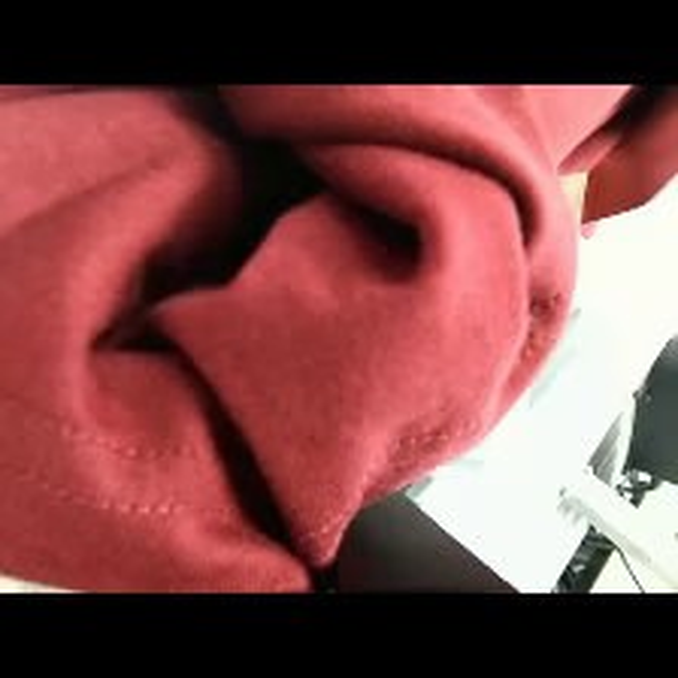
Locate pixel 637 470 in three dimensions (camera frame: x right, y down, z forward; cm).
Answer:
(31.9, 12.0, 72.3)

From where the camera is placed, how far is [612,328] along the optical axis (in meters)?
0.601

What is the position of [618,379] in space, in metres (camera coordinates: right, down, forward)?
(0.266, 0.026, 0.639)

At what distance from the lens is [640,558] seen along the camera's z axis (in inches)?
21.13

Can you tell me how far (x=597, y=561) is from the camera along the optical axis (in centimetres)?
82.4

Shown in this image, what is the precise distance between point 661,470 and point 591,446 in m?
0.143

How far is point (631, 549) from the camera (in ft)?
1.777

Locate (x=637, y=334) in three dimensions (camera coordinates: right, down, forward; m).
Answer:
(0.292, -0.015, 0.661)

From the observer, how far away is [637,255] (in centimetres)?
61.4

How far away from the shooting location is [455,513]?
1.498 ft

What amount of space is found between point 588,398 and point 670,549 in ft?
0.428

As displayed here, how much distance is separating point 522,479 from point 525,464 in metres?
0.015

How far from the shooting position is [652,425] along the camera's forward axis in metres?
0.674

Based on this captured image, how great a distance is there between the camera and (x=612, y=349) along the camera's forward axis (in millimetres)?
617

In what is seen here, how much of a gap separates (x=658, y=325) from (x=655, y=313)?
0.039 ft

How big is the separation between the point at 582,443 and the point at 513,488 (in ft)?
0.401

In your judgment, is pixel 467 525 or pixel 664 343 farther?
pixel 664 343

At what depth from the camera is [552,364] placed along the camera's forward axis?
53.2 cm

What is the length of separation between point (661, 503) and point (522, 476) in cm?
48.6
